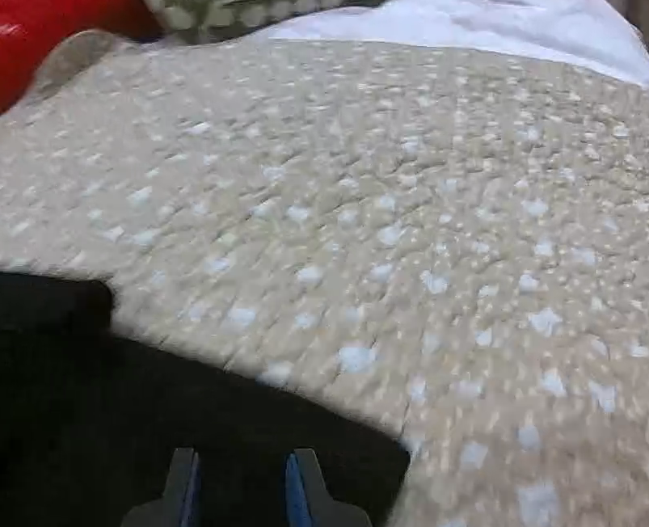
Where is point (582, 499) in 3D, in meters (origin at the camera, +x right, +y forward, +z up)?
(0.102, 0.155, -0.082)

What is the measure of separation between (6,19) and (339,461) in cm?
66.1

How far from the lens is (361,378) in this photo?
20.6 centimetres

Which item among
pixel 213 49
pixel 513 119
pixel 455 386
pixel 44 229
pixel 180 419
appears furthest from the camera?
pixel 213 49

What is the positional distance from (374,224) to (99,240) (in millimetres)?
169

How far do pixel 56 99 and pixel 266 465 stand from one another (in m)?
0.548

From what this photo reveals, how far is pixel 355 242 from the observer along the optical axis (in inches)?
10.91

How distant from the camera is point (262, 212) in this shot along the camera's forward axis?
30.2 cm

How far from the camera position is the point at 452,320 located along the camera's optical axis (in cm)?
23.0

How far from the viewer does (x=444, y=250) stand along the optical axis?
26.8 centimetres

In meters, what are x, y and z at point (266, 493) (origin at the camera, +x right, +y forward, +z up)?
(-0.017, 0.147, -0.073)

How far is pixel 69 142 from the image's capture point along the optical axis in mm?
419

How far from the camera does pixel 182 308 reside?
0.242 meters

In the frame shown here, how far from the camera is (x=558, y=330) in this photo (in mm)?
219

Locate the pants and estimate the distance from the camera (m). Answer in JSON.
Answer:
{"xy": [85, 412], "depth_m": 0.169}

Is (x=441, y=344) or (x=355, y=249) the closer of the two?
(x=441, y=344)

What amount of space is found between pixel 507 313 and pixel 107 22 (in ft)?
2.085

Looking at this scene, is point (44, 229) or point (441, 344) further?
point (44, 229)
